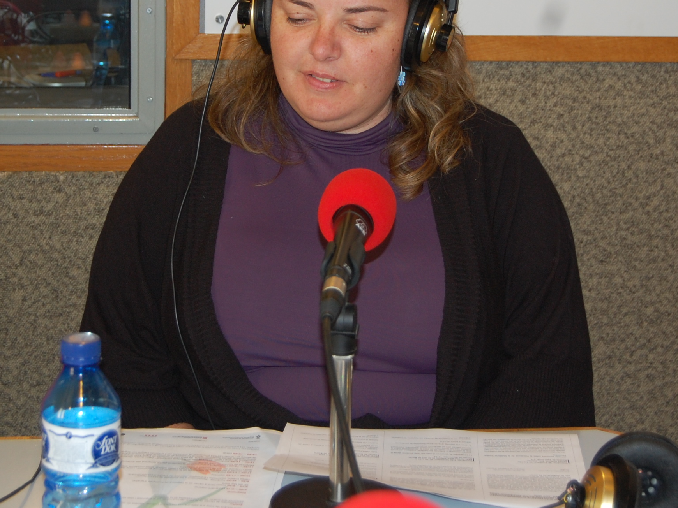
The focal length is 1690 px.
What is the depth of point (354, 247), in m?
1.48
